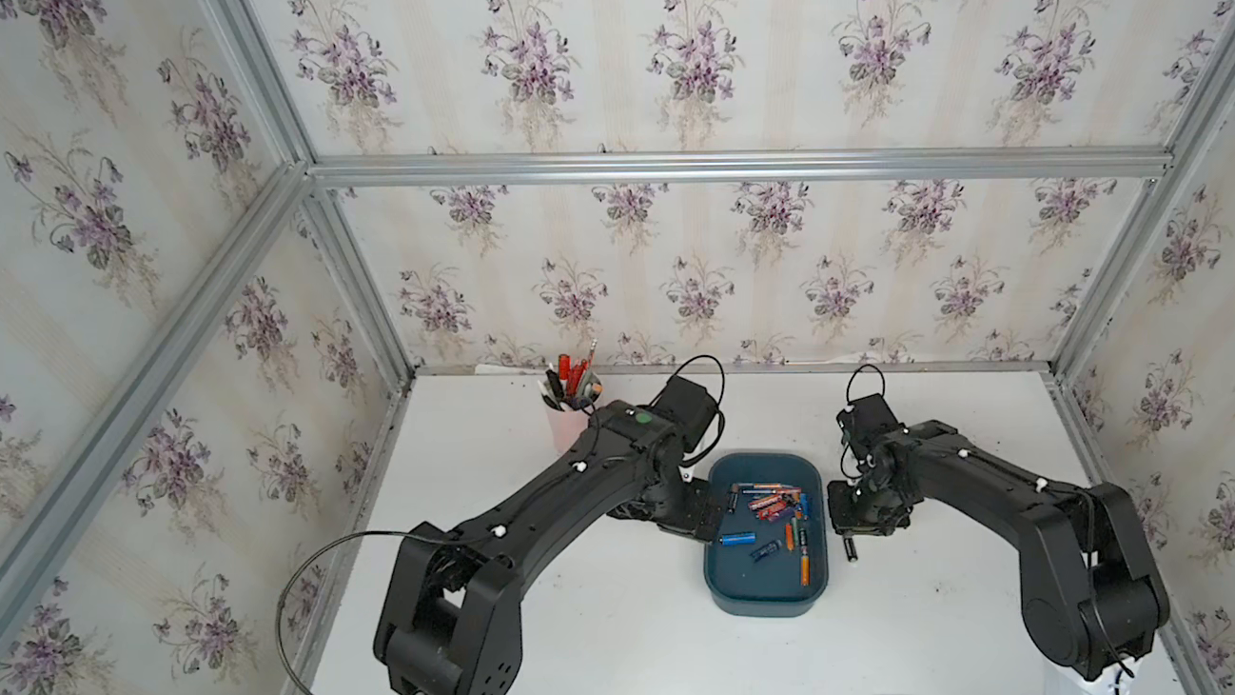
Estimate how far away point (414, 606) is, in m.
0.495
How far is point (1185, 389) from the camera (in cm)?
99.7
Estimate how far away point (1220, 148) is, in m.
0.915
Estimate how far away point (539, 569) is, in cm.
54.0
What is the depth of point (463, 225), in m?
1.055
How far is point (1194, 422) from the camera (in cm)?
98.4
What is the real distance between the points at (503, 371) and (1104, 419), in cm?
104.8
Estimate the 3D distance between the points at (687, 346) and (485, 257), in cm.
36.4
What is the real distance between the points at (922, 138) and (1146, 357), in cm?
48.7
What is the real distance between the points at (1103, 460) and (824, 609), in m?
0.590
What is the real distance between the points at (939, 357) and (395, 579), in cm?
102.4
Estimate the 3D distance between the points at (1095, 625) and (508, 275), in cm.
95.0
